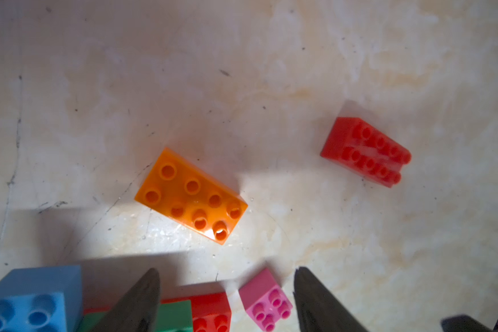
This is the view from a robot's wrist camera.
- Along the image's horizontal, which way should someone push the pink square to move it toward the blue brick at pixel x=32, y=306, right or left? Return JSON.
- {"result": "left"}
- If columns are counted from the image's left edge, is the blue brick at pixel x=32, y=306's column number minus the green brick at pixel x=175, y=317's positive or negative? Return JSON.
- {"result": "negative"}
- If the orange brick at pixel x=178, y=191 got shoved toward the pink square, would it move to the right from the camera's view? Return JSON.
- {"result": "yes"}
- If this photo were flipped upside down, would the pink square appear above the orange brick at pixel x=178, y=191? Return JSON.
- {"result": "yes"}
